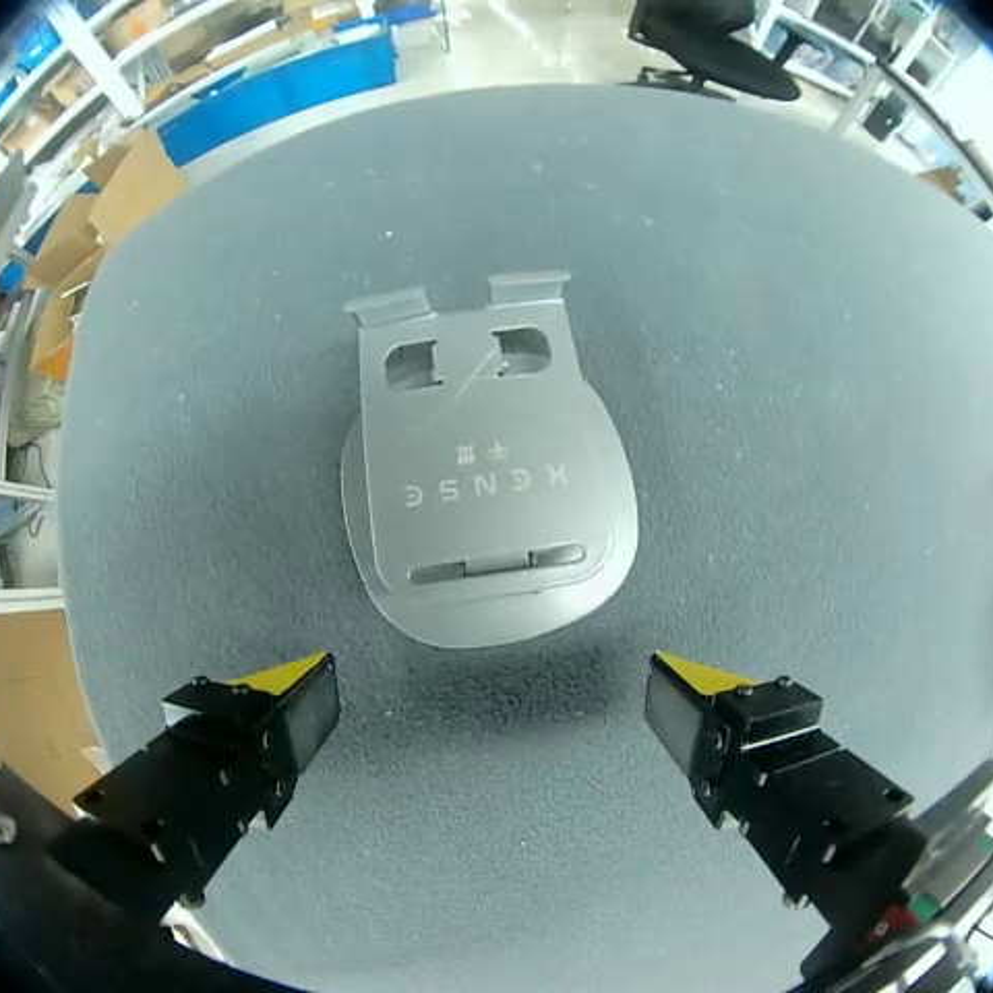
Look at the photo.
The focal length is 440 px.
[INFO] the silver metal phone stand - width: 86 mm
